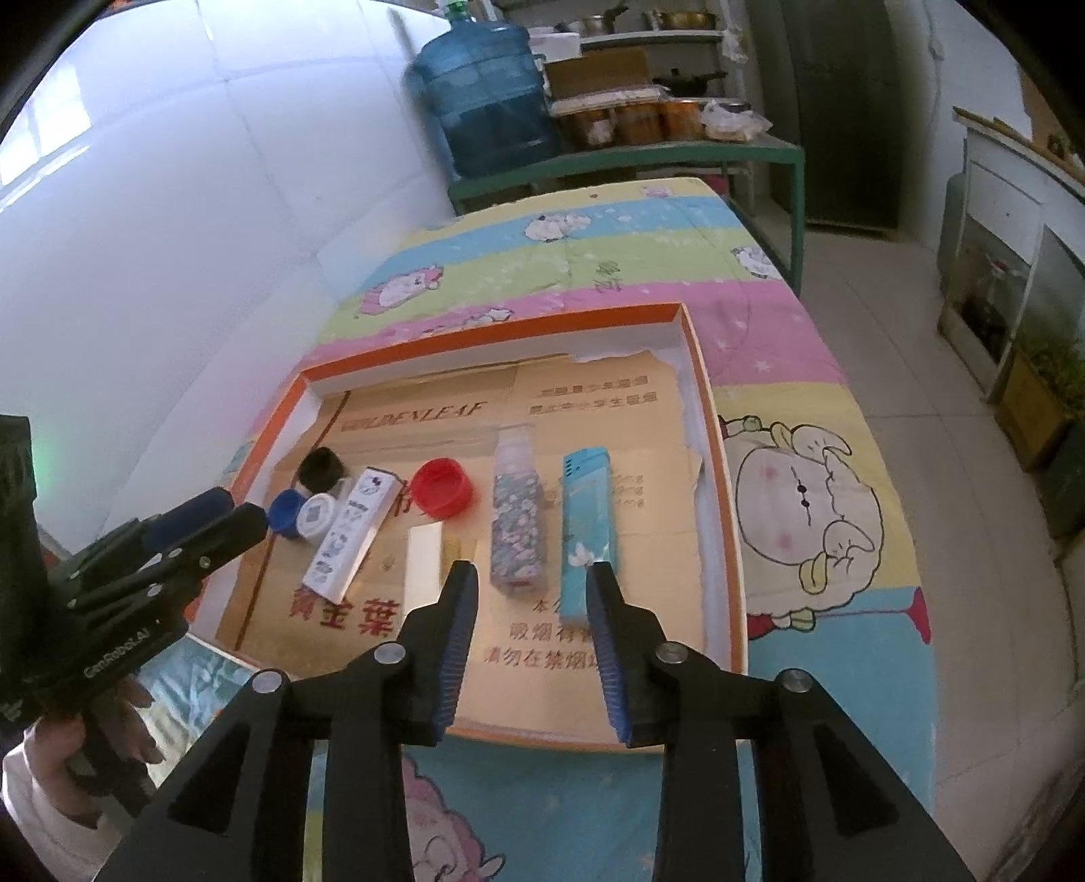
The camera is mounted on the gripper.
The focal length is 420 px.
In the robot's view, is the red cap seen at (x=439, y=485) narrower than 7 cm? Answer yes or no. yes
Looking through the camera, how would the red cap seen at (x=439, y=485) have to move, left/right, up/down and forward/back, to end up at the teal lighter seen at (x=589, y=537)? 7.2 cm right; 1.9 cm down; 4.3 cm back
